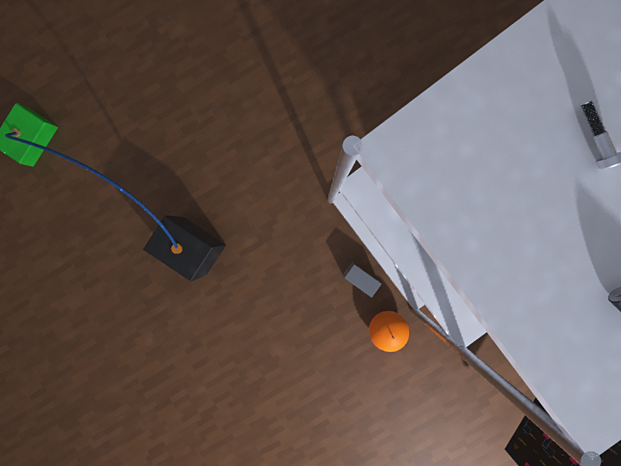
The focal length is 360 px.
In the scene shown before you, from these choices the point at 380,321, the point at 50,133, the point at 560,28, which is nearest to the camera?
the point at 560,28

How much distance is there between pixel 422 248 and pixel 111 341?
2.051 ft

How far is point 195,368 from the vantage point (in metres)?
0.71

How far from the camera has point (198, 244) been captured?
61.8cm

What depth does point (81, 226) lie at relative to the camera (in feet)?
2.35

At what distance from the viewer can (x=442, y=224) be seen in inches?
9.57

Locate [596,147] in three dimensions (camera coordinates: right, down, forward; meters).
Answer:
(0.190, -0.056, 0.240)

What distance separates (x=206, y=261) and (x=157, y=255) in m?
0.08

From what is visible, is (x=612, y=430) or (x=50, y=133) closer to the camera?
(x=612, y=430)

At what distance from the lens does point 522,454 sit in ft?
1.85

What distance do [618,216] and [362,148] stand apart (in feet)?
0.58

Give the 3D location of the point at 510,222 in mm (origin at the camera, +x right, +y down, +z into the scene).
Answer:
(134, -7, 242)

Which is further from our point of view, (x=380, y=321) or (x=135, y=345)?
(x=135, y=345)

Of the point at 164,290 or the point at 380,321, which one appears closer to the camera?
the point at 380,321

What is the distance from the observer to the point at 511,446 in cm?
59.2

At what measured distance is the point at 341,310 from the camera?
0.70 m

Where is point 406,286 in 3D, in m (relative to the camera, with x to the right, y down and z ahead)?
(0.181, 0.102, 0.683)

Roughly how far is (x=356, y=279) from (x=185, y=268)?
0.30m

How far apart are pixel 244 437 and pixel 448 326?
48.6 centimetres

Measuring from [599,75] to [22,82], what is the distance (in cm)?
91.7

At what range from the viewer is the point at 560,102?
0.788 feet

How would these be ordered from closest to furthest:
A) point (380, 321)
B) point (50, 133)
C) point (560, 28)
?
point (560, 28)
point (380, 321)
point (50, 133)

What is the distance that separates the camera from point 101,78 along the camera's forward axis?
0.71 m
